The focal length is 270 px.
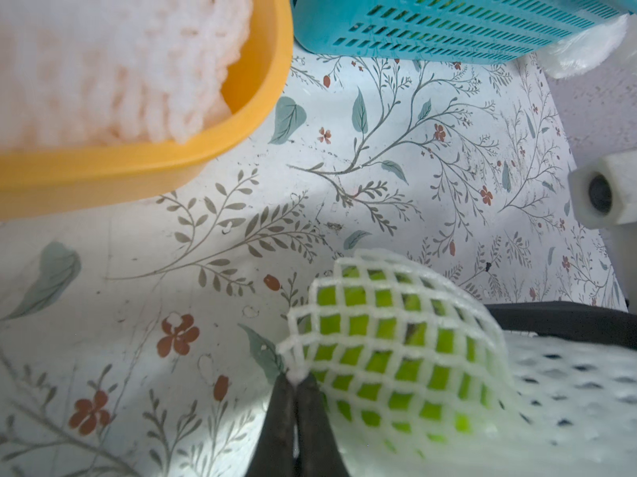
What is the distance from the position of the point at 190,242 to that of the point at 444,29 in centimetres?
19.6

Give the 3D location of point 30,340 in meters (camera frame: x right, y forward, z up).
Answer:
(-0.098, 0.083, -0.033)

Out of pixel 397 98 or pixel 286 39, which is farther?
pixel 397 98

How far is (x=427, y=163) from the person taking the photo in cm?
21.1

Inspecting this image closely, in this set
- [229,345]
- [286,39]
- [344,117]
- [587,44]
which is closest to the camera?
[286,39]

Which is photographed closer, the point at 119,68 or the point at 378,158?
the point at 119,68

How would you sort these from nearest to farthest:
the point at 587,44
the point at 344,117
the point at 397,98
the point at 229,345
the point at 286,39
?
the point at 286,39 < the point at 229,345 < the point at 344,117 < the point at 397,98 < the point at 587,44

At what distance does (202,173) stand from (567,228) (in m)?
0.400

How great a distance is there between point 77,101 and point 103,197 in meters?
0.048

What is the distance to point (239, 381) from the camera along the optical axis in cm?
11.7

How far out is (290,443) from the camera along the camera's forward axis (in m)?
0.063

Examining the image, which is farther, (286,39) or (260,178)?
(260,178)

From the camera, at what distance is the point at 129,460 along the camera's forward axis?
9.3 centimetres

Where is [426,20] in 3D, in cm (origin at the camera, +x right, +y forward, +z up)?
(6.1, 15.7, 11.7)

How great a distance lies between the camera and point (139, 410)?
0.317ft

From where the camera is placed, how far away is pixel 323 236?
15.1cm

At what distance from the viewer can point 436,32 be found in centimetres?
17.6

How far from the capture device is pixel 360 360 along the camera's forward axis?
90 millimetres

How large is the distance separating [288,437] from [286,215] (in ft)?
0.313

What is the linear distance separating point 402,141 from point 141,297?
0.610 feet

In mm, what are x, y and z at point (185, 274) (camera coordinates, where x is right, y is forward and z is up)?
(-58, 111, -14)

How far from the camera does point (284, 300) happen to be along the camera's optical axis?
0.436ft

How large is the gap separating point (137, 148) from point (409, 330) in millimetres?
90
